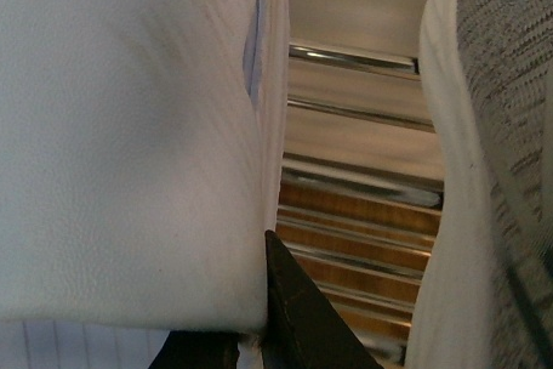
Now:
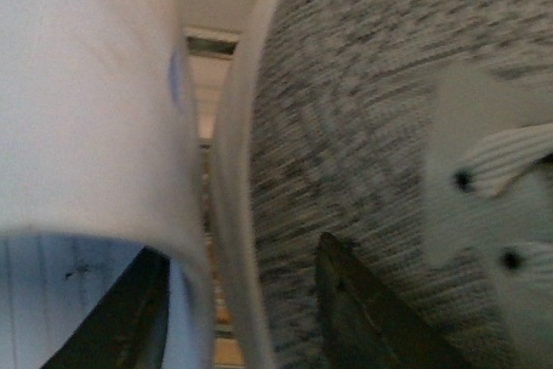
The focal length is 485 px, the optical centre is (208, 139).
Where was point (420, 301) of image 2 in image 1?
on the gripper
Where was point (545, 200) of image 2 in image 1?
out of view
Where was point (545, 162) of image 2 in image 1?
out of view
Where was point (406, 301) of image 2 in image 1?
on the gripper
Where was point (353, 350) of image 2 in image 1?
on the gripper
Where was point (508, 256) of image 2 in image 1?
out of view
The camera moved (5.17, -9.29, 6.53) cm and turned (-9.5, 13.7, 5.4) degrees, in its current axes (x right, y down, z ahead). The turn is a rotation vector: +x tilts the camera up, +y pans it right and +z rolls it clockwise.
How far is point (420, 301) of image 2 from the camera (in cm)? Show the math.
In image 1: it moves with the camera, so can't triangulate
Depth by eye ≈ 8.3 cm
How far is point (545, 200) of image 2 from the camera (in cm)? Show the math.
In image 1: out of view, so can't triangulate
Depth by eye ≈ 7.9 cm
